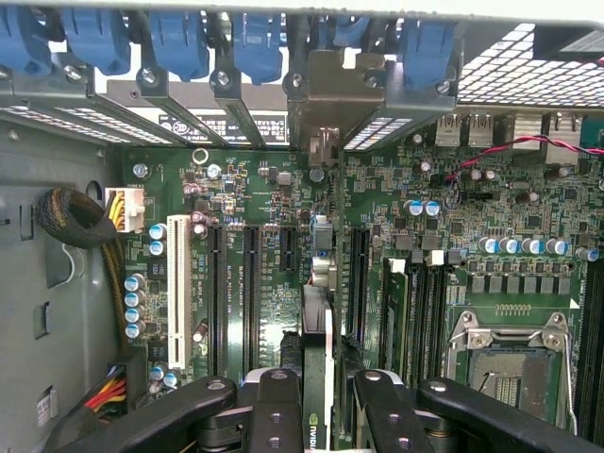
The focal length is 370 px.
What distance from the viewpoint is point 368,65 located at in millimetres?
100

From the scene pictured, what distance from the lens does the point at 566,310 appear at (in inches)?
8.76

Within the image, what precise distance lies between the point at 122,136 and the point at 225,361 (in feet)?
0.445

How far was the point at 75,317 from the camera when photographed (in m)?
0.180

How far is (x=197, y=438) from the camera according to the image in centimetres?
9.0

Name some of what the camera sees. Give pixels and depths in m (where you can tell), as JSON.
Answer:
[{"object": "green motherboard", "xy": [256, 193], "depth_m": 0.213}, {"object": "gpu", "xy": [318, 306]}]

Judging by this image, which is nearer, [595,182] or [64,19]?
[64,19]

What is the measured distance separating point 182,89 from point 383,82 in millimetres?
56

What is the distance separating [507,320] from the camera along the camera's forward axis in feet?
0.727

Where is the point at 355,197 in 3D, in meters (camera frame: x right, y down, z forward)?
(0.031, -0.019, 0.214)

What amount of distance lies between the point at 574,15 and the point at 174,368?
219 mm

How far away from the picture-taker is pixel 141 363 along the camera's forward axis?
209 millimetres

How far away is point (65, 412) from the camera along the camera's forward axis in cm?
17.3

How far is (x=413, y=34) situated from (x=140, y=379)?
0.694 ft

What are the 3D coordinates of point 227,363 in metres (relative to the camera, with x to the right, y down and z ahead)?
(-0.043, 0.078, 0.219)

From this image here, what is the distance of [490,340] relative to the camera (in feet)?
0.723

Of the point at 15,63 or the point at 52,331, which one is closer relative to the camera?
the point at 15,63
